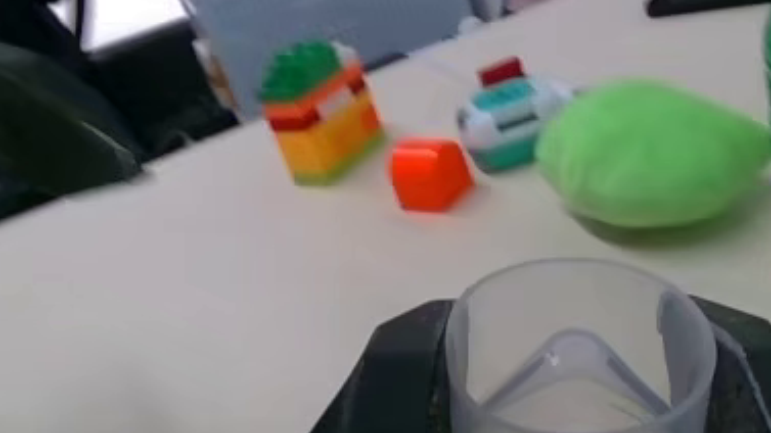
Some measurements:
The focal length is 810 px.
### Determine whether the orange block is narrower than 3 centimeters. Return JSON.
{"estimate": false}

